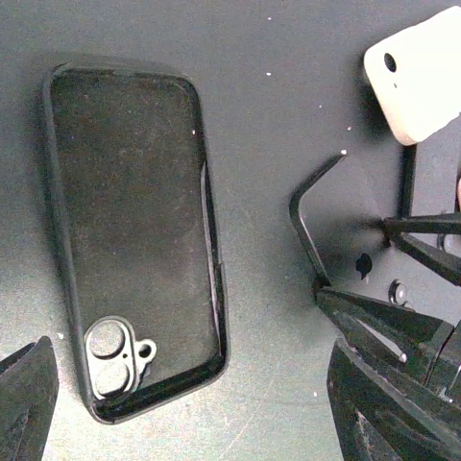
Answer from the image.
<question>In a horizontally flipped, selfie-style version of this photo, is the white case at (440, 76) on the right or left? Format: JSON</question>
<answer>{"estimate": "left"}</answer>
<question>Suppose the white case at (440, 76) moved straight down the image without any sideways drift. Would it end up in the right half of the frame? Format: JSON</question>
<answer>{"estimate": "yes"}</answer>
